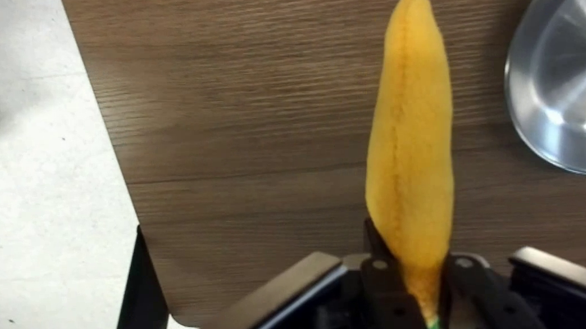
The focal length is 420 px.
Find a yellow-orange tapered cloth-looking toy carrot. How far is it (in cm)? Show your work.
Pixel: (413, 135)
Endpoints: (367, 165), (452, 167)
Span in pixels = sqrt((452 - 367)^2 + (167 - 165)^2) = 85 px
Physical span ≈ 2.8 cm
Depth = focal length * physical span / span in pixels = 420 * 2.8 / 85 = 13.8 cm
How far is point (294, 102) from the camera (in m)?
0.273
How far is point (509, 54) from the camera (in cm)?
23.7
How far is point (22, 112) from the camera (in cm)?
106.3
